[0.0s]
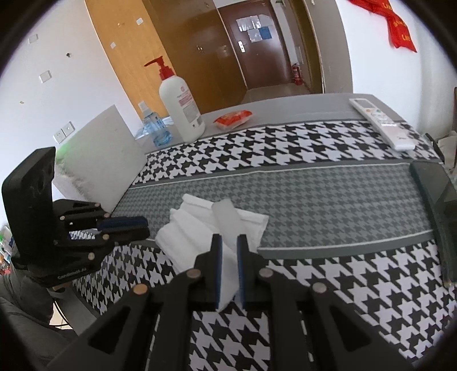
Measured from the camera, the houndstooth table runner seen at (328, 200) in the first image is 16 cm away.
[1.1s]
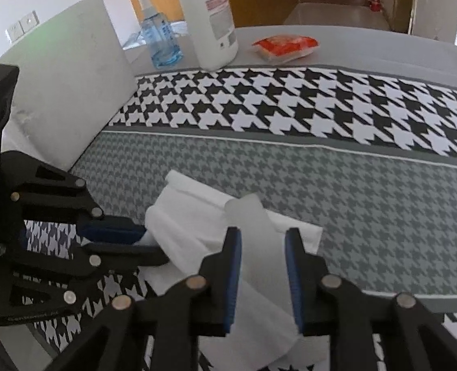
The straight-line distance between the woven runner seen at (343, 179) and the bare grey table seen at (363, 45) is 24 cm.
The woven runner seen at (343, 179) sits 16 cm from the camera.
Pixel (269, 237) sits 14 cm from the camera.
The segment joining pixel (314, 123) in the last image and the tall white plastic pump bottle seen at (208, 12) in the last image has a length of 18 cm.
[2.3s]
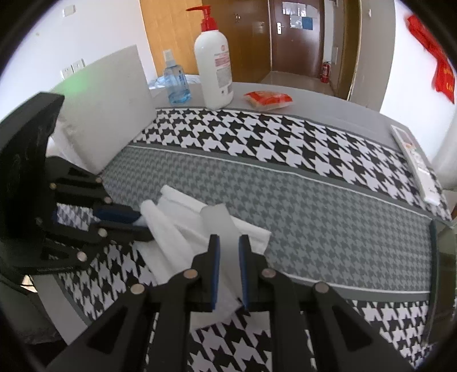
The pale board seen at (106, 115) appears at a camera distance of 19 cm.
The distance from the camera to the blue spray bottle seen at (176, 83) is 30 cm.
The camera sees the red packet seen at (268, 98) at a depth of 25 cm.
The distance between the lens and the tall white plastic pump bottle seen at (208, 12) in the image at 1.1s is 24 cm.
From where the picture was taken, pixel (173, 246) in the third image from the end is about 17 cm away.
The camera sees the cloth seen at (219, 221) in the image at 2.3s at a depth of 14 cm.
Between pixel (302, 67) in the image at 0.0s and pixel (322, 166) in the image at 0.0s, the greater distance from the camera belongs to pixel (302, 67) in the image at 0.0s.
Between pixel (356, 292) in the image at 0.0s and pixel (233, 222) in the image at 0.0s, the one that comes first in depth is pixel (356, 292) in the image at 0.0s.
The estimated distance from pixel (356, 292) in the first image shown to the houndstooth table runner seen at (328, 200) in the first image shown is 10 cm.
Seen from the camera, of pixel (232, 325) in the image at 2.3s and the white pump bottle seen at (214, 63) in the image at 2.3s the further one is the white pump bottle seen at (214, 63) in the image at 2.3s.
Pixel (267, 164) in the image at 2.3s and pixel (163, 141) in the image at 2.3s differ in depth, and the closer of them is pixel (267, 164) in the image at 2.3s.
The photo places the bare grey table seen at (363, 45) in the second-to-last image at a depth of 27 cm.
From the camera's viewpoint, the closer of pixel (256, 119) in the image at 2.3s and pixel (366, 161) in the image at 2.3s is pixel (366, 161) in the image at 2.3s.
